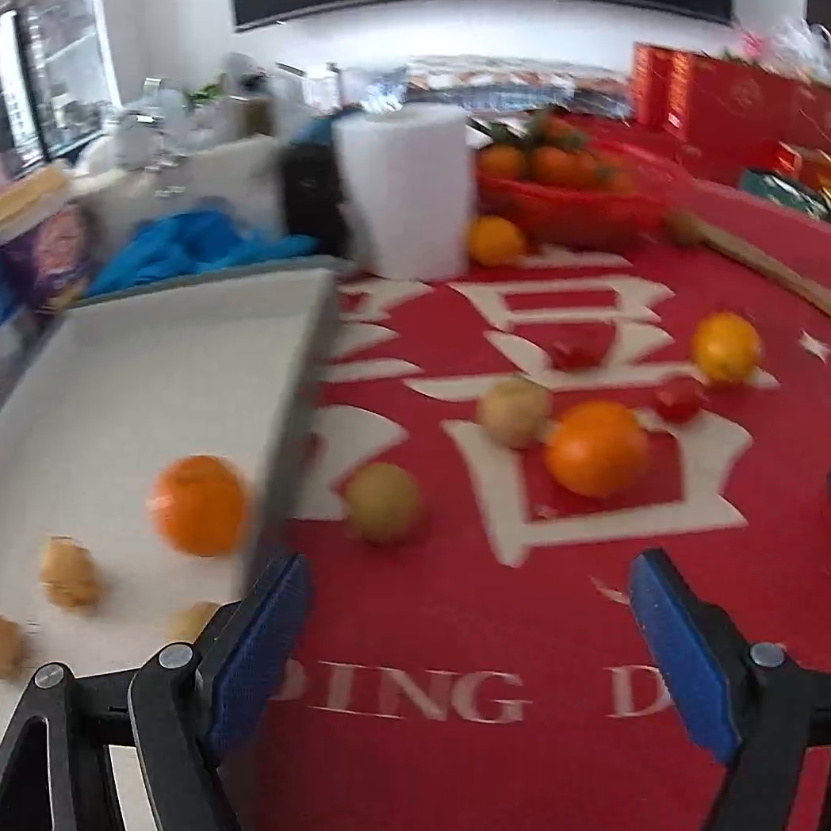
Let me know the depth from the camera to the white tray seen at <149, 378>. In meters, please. roughly 0.230 meters
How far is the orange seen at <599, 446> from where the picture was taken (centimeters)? roughly 15.6 centimeters
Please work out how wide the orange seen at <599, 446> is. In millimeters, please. roughly 35 millimeters
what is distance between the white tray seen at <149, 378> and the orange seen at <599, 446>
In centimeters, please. roughly 23.6 centimeters
